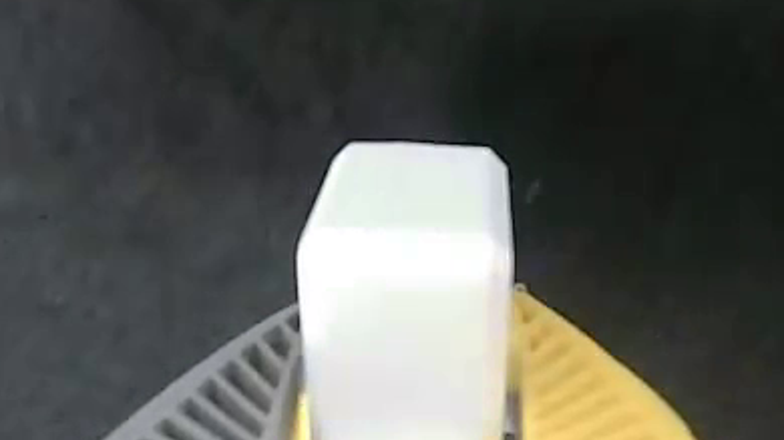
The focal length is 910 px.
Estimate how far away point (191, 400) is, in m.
0.10
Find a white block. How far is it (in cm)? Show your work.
Position in the image: (403, 378)
Endpoints: (302, 374), (509, 374)
Size in the image = 509 − 302 = 207 px
Real size ≈ 2.4 cm
Depth = focal length × real size ÷ size in the image = 910 × 2.4 ÷ 207 = 10.6 cm
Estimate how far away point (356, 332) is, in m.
0.10
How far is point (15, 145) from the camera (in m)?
0.14
